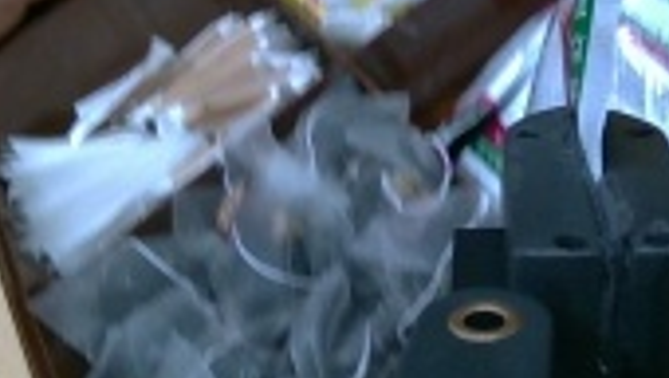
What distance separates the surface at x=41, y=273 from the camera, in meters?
It's about 0.300m away.

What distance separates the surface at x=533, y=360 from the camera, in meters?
It's about 0.066m away.

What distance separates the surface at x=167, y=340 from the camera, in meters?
It's about 0.260m away.

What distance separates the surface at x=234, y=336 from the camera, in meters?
It's about 0.253m away.

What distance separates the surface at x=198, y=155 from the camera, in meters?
It's about 0.301m away.

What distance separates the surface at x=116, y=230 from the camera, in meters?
It's about 0.298m away.

